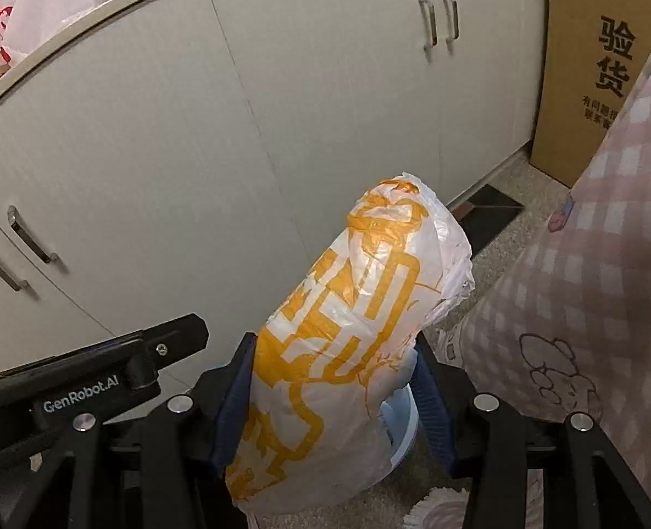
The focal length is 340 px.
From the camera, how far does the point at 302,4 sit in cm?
35.1

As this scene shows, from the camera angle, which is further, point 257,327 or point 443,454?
point 257,327

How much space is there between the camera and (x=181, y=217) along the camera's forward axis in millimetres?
453

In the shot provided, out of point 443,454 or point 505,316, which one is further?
point 505,316

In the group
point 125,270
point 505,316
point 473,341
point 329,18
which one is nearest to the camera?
point 505,316

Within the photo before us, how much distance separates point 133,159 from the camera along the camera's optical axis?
14.18 inches

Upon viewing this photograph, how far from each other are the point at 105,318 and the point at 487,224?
37.61 inches

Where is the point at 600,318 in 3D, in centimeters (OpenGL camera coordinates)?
(11.3, -2.4, -10.4)

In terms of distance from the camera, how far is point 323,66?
43.3 centimetres

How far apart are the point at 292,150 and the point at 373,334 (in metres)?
0.448

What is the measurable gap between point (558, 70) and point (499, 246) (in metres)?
0.572

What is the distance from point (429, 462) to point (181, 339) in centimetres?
65.0

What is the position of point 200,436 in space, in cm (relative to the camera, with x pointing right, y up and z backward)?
(-2.9, -4.0, -6.7)

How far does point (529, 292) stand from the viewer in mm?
160

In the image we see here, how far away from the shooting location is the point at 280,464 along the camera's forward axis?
9.4 centimetres

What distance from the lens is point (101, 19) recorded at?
0.755ft

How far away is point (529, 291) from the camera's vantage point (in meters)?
0.160
